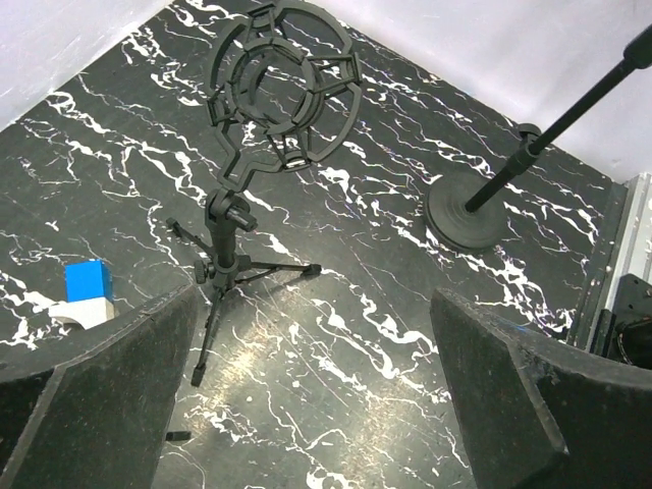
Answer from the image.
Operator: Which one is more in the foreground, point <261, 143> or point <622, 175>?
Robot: point <261, 143>
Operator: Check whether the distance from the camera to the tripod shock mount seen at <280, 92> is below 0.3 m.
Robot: nope
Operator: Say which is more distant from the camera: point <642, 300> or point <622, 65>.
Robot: point <642, 300>
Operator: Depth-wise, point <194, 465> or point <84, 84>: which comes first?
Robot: point <194, 465>
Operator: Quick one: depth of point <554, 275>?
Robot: 0.52 m
